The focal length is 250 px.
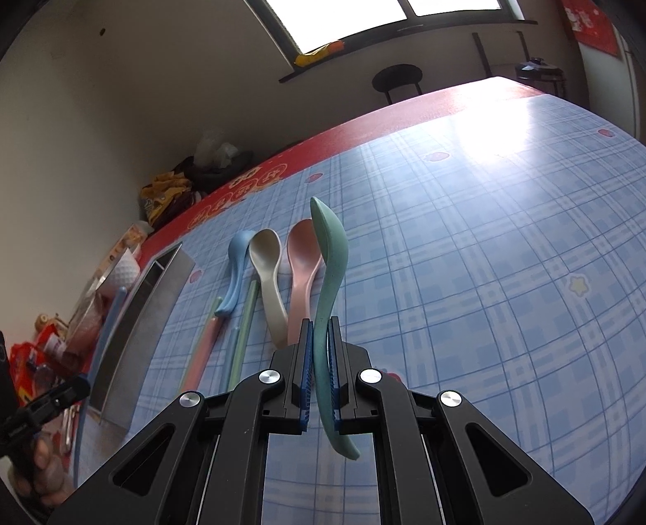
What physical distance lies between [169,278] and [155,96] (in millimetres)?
1389

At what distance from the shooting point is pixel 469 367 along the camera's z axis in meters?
0.105

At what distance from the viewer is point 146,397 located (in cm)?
20.2

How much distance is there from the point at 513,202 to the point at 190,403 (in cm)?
23.2

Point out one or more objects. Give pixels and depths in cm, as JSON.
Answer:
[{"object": "green spoon", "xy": [329, 256], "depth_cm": 13.0}]

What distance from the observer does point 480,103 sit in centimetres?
31.1

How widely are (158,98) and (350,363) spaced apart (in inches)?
63.90

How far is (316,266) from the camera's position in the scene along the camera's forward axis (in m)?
0.208

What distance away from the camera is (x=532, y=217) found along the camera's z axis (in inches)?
5.47

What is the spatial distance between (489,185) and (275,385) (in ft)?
0.728

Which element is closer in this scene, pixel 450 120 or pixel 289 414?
pixel 289 414

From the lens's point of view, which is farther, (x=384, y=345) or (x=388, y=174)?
(x=388, y=174)

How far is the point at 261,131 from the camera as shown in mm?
1176

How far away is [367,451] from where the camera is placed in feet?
0.327

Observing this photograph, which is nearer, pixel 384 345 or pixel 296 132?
pixel 384 345

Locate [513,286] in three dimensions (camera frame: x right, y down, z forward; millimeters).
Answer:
(112, 13, 119)

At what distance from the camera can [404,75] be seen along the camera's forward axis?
87.4 centimetres

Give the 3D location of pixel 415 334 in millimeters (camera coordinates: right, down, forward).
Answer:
(53, 41, 134)
